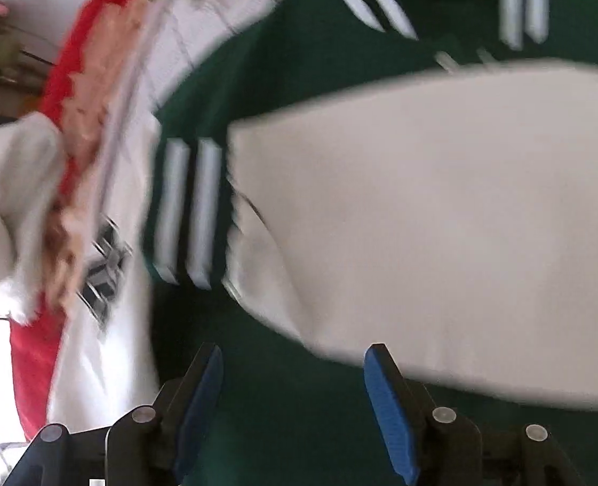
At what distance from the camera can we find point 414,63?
12.8cm

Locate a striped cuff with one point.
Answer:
[188,214]

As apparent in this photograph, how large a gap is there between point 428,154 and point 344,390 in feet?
0.344

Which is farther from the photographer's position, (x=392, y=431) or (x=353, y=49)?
(x=353, y=49)

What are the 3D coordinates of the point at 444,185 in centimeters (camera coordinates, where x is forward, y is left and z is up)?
(11.8, -5.6, 2.3)

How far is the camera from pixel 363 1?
132 millimetres

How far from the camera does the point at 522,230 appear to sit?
0.102 meters

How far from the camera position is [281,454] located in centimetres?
13.3

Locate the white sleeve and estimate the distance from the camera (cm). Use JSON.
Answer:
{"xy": [481, 235], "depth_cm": 10.8}

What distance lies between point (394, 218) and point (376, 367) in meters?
0.059

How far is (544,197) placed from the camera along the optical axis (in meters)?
0.099

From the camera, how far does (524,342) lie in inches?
3.75

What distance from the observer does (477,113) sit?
0.114 metres

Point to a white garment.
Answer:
(1, 203)

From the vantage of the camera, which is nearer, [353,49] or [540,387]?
[540,387]

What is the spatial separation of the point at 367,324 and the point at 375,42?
0.133m

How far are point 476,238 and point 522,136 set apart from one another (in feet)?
0.159

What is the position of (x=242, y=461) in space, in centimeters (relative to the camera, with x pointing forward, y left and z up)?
(13.9, 2.8, -11.1)

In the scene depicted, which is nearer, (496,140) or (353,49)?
(496,140)

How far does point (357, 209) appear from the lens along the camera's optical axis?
0.136 metres
